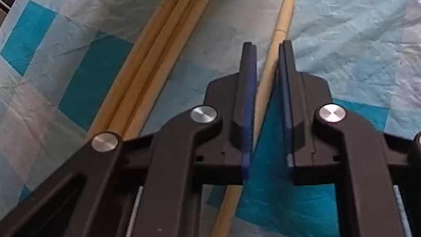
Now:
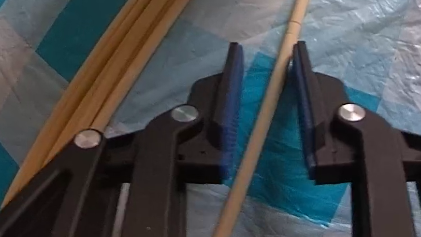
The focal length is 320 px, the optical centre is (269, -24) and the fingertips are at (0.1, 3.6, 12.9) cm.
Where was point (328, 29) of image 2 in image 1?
[324, 45]
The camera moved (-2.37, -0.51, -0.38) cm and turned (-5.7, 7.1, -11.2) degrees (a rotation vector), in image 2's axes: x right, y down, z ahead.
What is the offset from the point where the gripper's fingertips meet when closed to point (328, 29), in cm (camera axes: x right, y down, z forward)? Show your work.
Match in image 1: (324, 45)
Lens distortion: small
Without the rotation = (324, 45) rotated by (5.7, -7.1, 11.2) degrees = (273, 17)
Shift in x = 273 - 328 = -55 px
Pixels from centre = 273 - 269 = 4 px
Depth = (focal length * move right - pixels from centre * move ahead) / shift = (320 * (-2.37) - 4 * (-0.38)) / (-55) = (-758.4 - (-1.52)) / (-55) = -756.88 / (-55) = 13.8 cm
Right of the camera = (x - centre x) * depth / focal length = (328 - 269) * 13.8 / 320 = 2.5 cm
Down from the camera = (y - centre y) * depth / focal length = (29 - (-24)) * 13.8 / 320 = 2.3 cm
Offset = (right, down, depth) - fingertips = (2.5, 2.3, 13.8) - (0.1, 3.6, 12.9) = (2.4, -1.3, 0.9) cm
Between the fingers? maybe
